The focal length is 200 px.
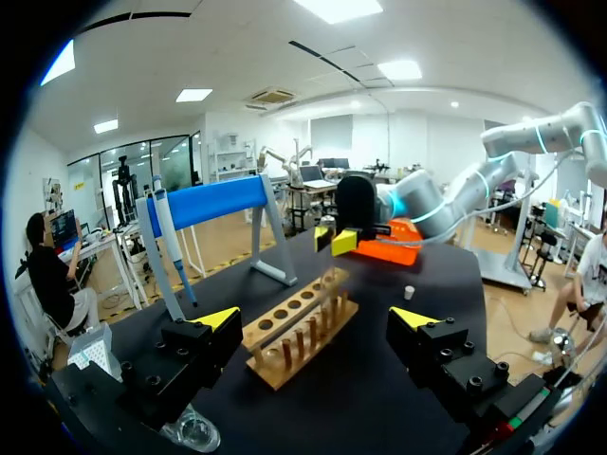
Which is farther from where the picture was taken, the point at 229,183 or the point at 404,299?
the point at 404,299

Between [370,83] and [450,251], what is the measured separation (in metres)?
3.69

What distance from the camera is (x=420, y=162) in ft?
13.84

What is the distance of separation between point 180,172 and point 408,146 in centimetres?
613.0

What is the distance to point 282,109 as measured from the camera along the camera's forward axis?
14.146 feet

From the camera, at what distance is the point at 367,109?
4267 millimetres

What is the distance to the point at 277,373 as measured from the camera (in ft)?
0.81

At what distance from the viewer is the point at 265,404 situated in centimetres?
20.5

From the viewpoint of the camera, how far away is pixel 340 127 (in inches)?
206.73

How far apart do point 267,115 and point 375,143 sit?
2.98 meters

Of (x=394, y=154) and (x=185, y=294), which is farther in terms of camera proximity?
(x=394, y=154)

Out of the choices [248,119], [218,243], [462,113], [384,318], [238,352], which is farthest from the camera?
[248,119]

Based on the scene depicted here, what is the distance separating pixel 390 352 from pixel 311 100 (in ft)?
15.95

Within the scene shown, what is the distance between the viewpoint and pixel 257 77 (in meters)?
2.46

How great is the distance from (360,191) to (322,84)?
391.0cm

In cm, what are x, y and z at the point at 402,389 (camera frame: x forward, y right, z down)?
(21.6, 13.3, 22.7)

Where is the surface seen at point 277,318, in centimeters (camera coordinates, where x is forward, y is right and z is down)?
(28.5, -5.5, 12.2)

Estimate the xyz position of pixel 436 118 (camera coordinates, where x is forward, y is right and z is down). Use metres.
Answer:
(3.543, 2.954, -2.873)

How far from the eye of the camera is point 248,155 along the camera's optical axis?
4647 millimetres

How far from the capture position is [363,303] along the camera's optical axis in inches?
16.45

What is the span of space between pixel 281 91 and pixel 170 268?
12.204ft

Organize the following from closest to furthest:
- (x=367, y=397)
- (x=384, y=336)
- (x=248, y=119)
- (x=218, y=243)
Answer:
(x=367, y=397), (x=384, y=336), (x=218, y=243), (x=248, y=119)

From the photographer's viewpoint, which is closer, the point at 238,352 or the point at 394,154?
the point at 238,352
